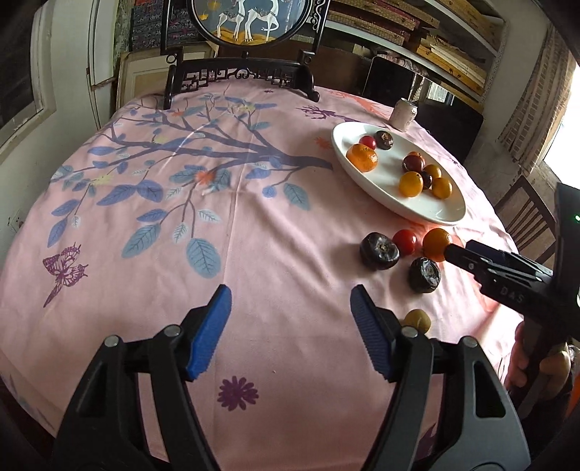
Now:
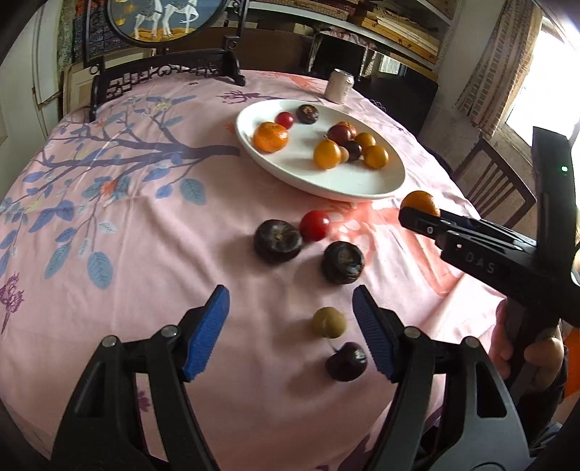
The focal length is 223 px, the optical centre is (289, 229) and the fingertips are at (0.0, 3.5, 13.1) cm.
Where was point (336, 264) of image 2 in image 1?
[423, 275]
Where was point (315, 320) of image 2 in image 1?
[407, 321]
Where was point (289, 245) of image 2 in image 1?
[392, 255]
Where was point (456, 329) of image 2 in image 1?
[498, 341]
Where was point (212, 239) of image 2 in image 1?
[322, 243]
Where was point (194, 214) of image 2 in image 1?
[301, 217]
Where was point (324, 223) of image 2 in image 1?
[413, 241]
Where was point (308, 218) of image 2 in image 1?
[400, 235]
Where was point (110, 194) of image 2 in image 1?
[208, 184]
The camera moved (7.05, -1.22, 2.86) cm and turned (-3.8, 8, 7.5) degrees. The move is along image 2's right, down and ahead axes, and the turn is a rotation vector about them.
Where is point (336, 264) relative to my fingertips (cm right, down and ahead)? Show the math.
Same point in image 1: (423, 275)
Lens distortion: too large to triangulate
Depth ≈ 18.0 cm
Right of the camera = (x - centre x) · depth / focal length = (336 - 289) · 18.0 / 223 = 3.8 cm
Down from the camera = (y - centre y) · depth / focal length = (264 - 229) · 18.0 / 223 = 2.8 cm
From the fingertips = (right, down, depth) - fingertips = (3.8, 2.8, 18.0) - (0.0, 3.5, 13.1) = (3.8, -0.7, 4.9) cm
Between the fingers? no
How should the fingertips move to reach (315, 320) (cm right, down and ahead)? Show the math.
Same point in image 1: (407, 321)
Lens distortion: too large to triangulate
Depth ≈ 15.3 cm
Right of the camera ≈ 1.9 cm
Down from the camera ≈ 6.7 cm
From the fingertips = (right, down, depth) - fingertips = (1.9, 6.7, 15.3) - (0.0, 3.5, 13.1) = (1.9, 3.2, 2.2) cm
Between the fingers? no
